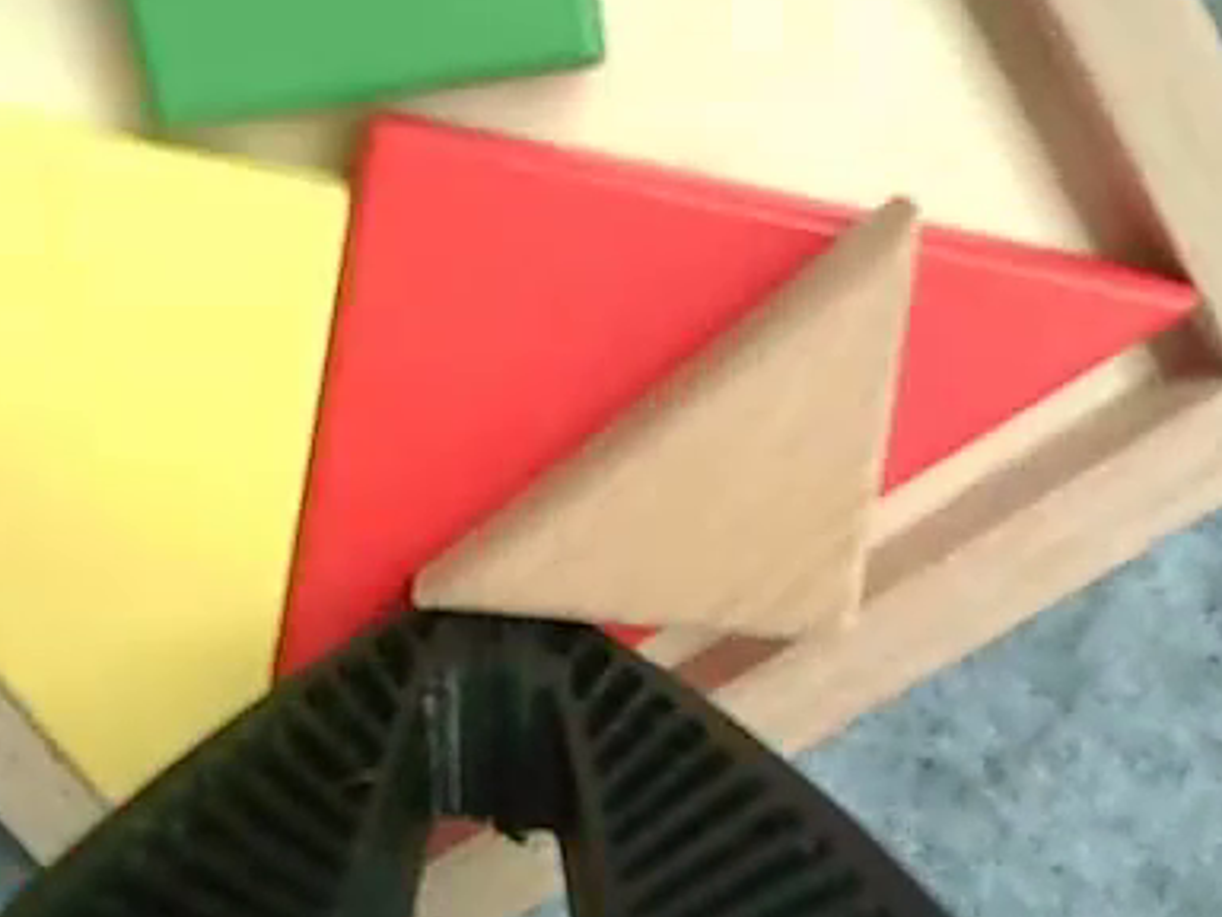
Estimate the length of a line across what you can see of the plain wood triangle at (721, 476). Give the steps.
Actual span ≈ 2.4 cm
Edge pixels: (653, 391), (836, 620)
Span in the image = √((836 - 653)² + (620 - 391)²) = 293 px
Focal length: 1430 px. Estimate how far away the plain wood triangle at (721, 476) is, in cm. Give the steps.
Distance from the camera = focal length · actual span / span in the image = 1430 · 2.4 / 293 = 11.7 cm
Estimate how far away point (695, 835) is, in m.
0.094
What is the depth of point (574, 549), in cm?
11.1
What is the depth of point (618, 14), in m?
0.114
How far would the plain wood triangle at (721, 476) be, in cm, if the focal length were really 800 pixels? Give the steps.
Distance from the camera = focal length · actual span / span in the image = 800 · 2.4 / 293 = 6.6 cm
